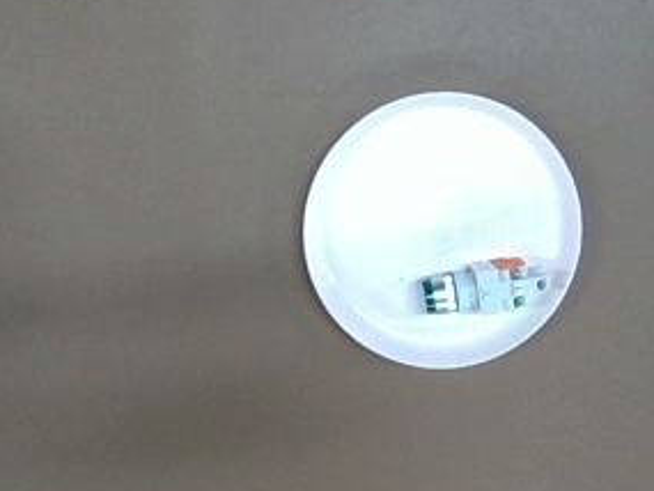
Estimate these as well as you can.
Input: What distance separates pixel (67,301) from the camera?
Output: 0.618 meters
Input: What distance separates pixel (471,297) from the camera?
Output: 0.585 meters
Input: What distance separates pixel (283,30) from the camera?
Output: 0.592 meters
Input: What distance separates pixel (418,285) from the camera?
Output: 0.610 meters
